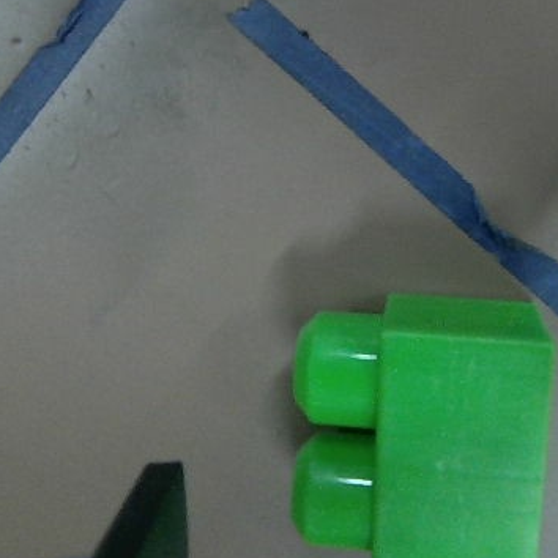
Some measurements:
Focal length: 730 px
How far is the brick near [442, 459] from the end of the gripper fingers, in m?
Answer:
~0.009 m.
